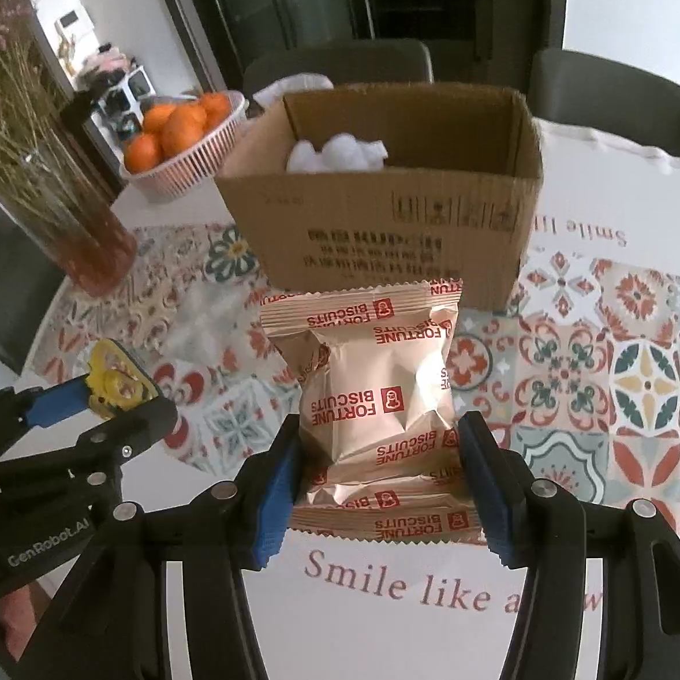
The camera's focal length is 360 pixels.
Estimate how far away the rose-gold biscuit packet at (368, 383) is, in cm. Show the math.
Physical size: about 5.8 cm
Endpoints: (359, 289), (379, 479)
Size in pixels = sqrt((379 - 359)^2 + (479 - 289)^2) = 191 px
Depth = focal length * physical size / size in pixels = 360 * 5.8 / 191 = 10.9 cm
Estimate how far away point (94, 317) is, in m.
0.400
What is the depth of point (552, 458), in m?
0.251
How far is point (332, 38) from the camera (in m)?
1.125
